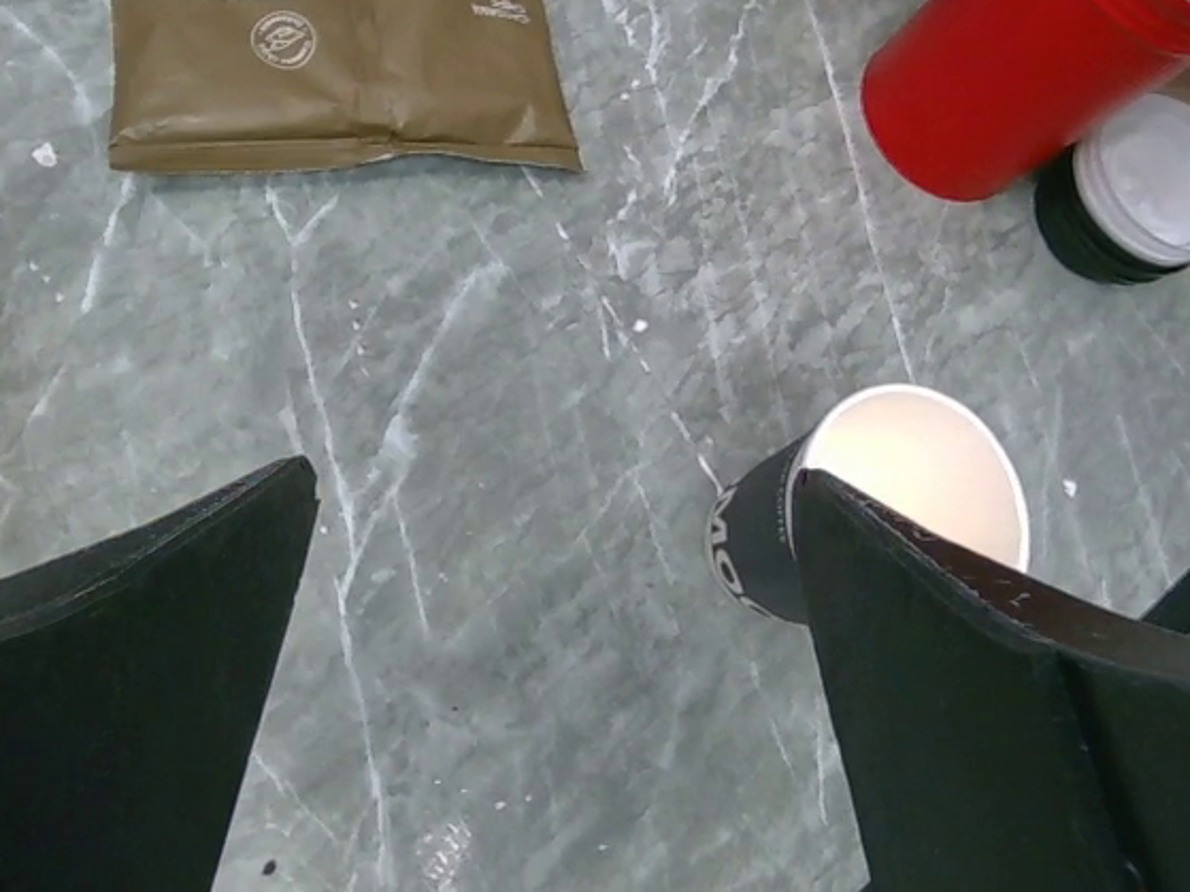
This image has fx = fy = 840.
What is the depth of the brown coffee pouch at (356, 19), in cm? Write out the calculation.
Physical size ≈ 18.7 cm
Edges: (114, 21), (547, 18)
Size in the image = √((547 − 114)² + (21 − 18)²) = 433 px
Depth = focal length × physical size ÷ size in the image = 840 × 18.7 ÷ 433 = 36.3 cm
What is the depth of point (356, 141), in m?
0.353
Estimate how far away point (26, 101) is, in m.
0.338
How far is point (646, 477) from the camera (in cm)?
36.9
